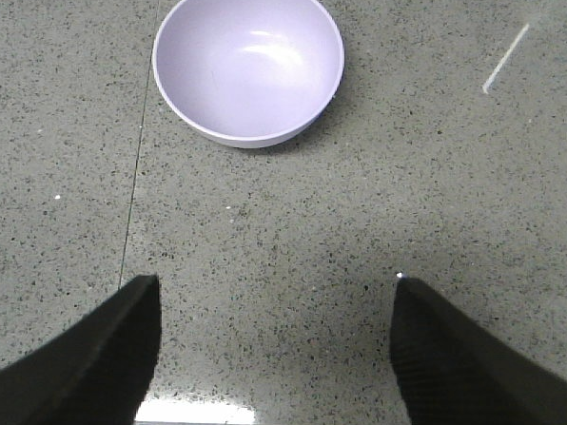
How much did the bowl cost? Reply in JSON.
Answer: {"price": null, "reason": "The photo can't show what the bowl cost."}
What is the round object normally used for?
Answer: It is a bowl, normally used for holding or serving food.
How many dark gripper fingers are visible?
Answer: Two gripper fingers.
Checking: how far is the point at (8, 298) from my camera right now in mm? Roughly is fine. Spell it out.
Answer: three hundred thirty-two millimetres
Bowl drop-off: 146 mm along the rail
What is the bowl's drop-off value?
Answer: The bowl's drop-off is at 146 mm along the rail.
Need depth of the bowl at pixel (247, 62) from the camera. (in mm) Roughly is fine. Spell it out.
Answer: three hundred seventy-five millimetres
